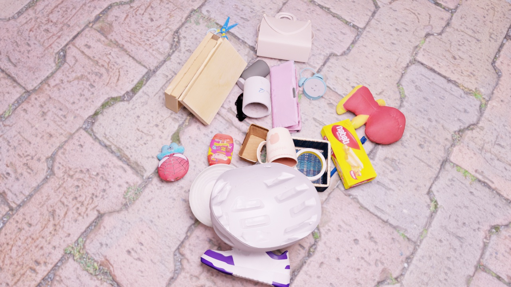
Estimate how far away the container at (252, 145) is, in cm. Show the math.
Opposite edges: (259, 126), (246, 160)
Real size: about 11.3 cm
Size in the image = sqrt((259 - 246)^2 + (160 - 126)^2) = 36 px
Focal length: about 370 px
Distance from the camera = focal length * real size / size in the image = 370 * 11.3 / 36 = 116.1 cm
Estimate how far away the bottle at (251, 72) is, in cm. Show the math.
Opposite edges: (238, 86), (267, 63)
Real size: about 11.9 cm
Size in the image = sqrt((267 - 238)^2 + (86 - 63)^2) = 37 px
Distance from the camera = focal length * real size / size in the image = 370 * 11.9 / 37 = 119.0 cm
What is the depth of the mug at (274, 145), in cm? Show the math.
Opposite edges: (256, 152), (296, 152)
Real size: about 11.0 cm
Size in the image = 296 - 256 = 40 px
Distance from the camera = focal length * real size / size in the image = 370 * 11.0 / 40 = 101.8 cm
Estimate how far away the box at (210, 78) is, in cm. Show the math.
Opposite edges: (223, 38), (176, 112)
Real size: about 27.4 cm
Size in the image = sqrt((223 - 176)^2 + (112 - 38)^2) = 88 px
Distance from the camera = focal length * real size / size in the image = 370 * 27.4 / 88 = 115.2 cm
